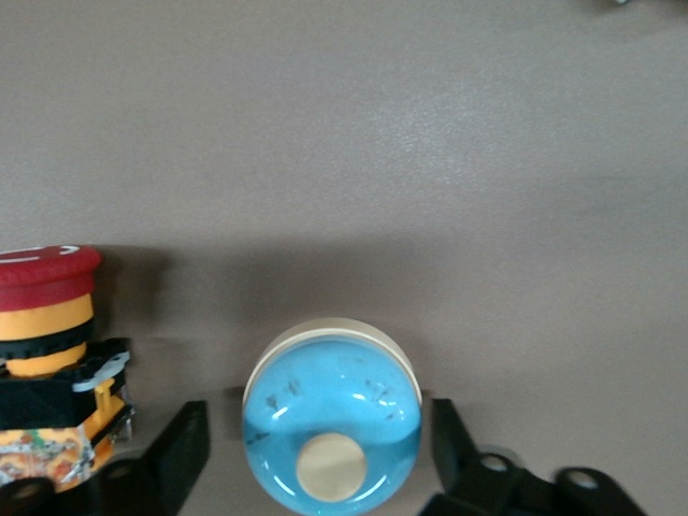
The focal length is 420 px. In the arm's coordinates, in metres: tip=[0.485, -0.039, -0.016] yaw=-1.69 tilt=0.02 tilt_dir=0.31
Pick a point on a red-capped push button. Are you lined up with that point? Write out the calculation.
Red-capped push button: pixel (39, 276)
Spot straight below the gripper: (318, 411)
Offset right in the image ≈ -0.078 m
Offset up in the image ≈ 0.060 m
Image right, in the arm's axes = (cos(yaw), sin(yaw)) = (cos(-1.69), sin(-1.69)) = (-0.119, -0.993)
Image up, in the arm's axes = (-sin(yaw), cos(yaw)) = (0.993, -0.119)
Move = offset right × image right + offset up × image up = -0.078 × (-0.119, -0.993) + 0.060 × (0.993, -0.119) = (0.069, 0.070) m
New position = tip + move = (0.485, -0.039) + (0.069, 0.070) = (0.554, 0.031) m
Distance to move = √(0.069² + 0.070²) = 0.098 m
Lined up (within 0.02 m)? 0.098 ≥ 0.02, so no
